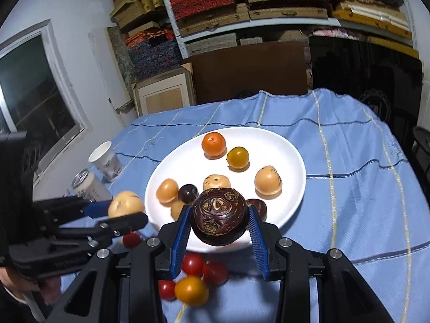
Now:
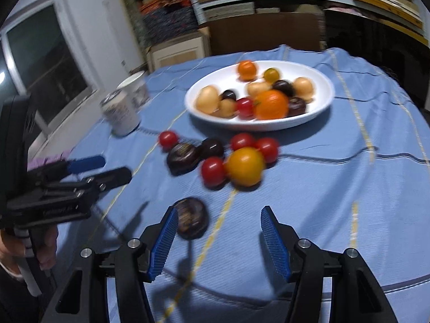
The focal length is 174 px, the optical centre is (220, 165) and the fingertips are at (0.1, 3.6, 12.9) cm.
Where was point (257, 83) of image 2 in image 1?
[216, 180]
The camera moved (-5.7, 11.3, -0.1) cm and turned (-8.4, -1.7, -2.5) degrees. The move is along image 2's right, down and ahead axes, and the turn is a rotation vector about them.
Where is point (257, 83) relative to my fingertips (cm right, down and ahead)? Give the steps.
Match in image 1: (216, 180)
Lens distortion: too large to triangulate
Depth by eye ~ 24.9 cm
Right of the camera ~ 6.0 cm
Down from the camera ~ -12.9 cm
From the fingertips = (right, down, depth) - fingertips = (6.0, -12.9, 24.9) - (0.1, 3.6, 12.9) = (5.9, -16.5, 12.0) cm
Would closing now pinch that exact spot? no
